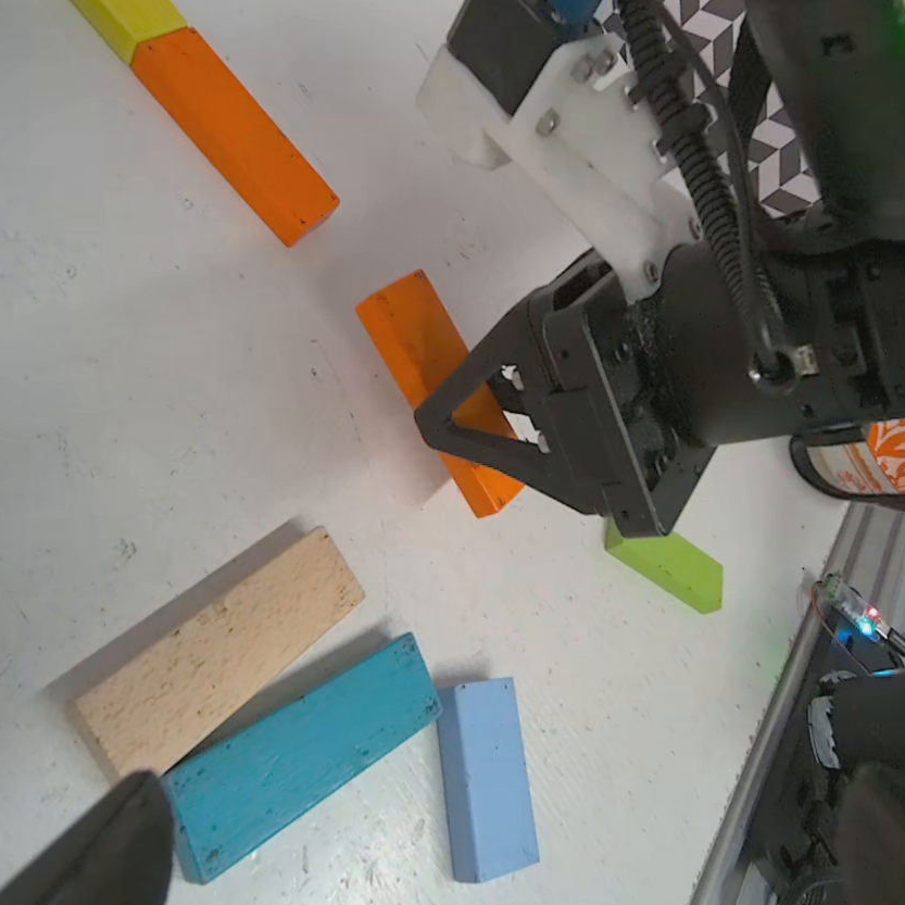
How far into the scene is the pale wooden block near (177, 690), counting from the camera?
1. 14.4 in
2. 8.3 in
2. 8.3 in
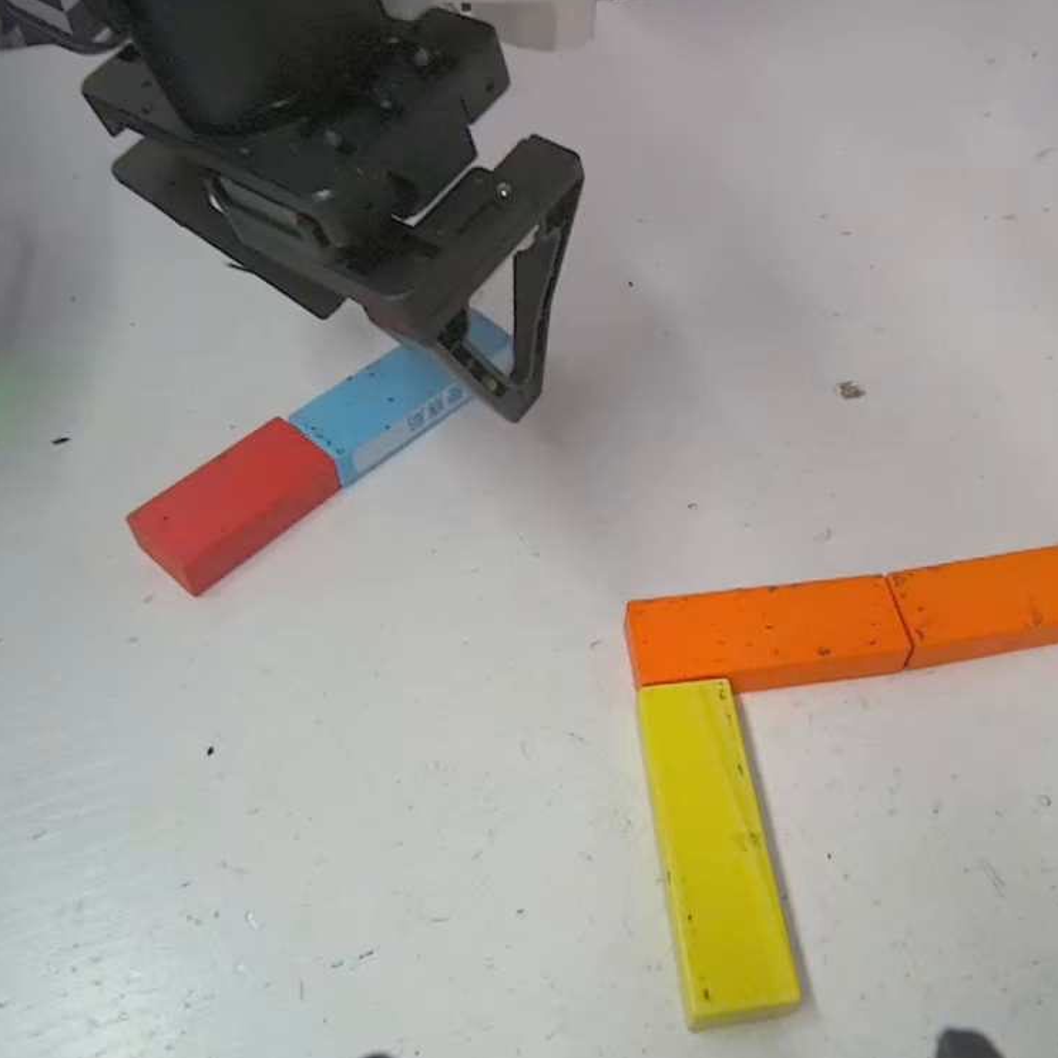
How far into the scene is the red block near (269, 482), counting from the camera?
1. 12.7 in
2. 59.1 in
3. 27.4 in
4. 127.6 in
1. 12.7 in
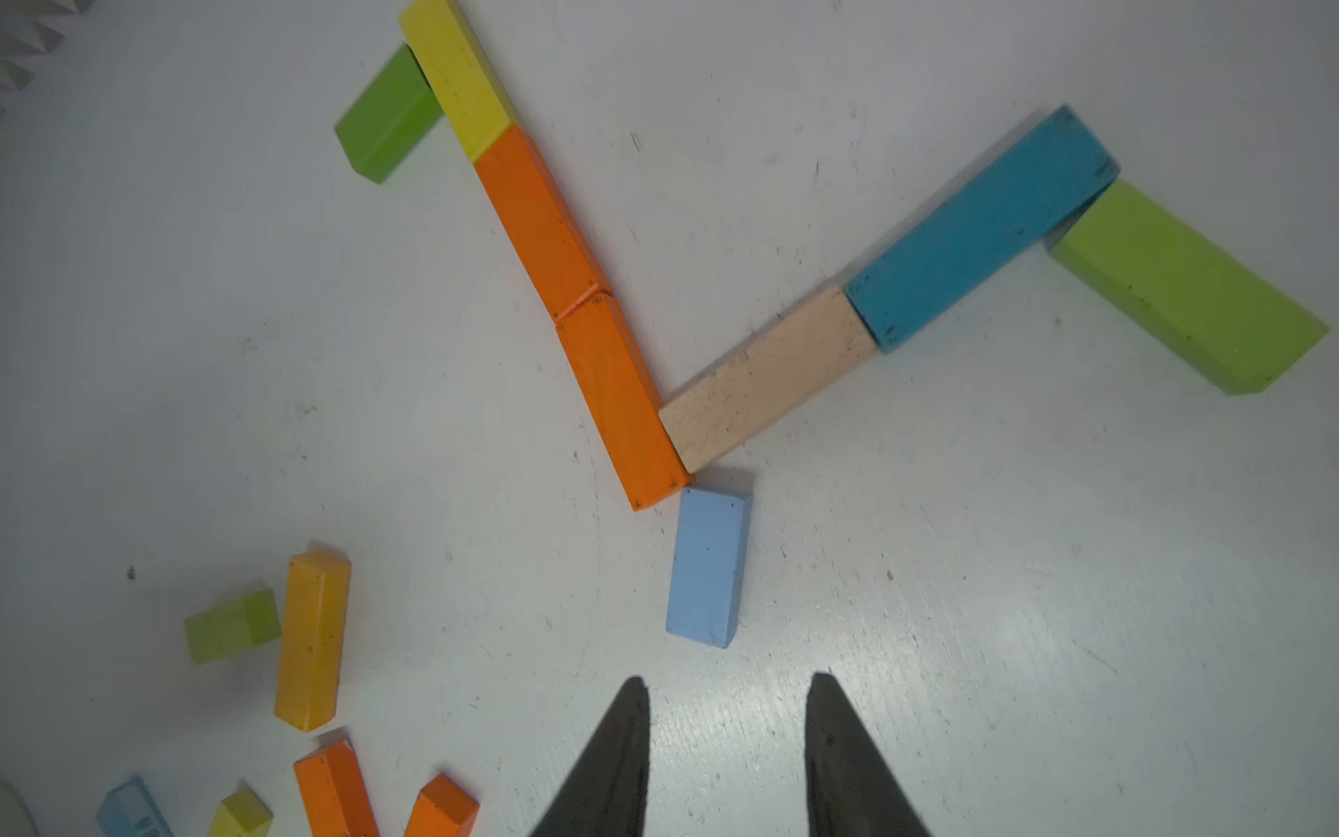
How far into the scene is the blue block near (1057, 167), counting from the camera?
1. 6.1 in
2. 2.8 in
1. 6.1 in
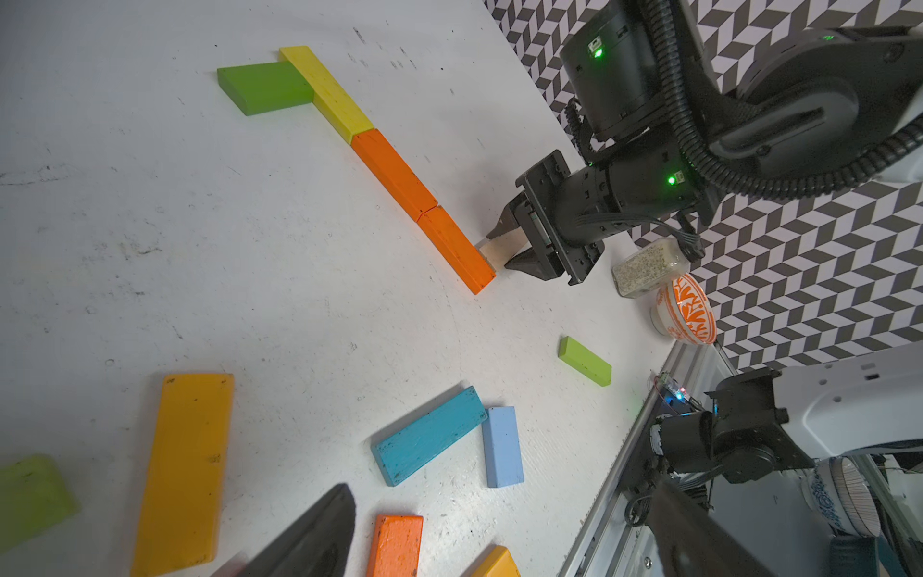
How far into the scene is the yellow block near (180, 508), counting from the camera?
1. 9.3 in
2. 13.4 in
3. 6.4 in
3. 6.4 in
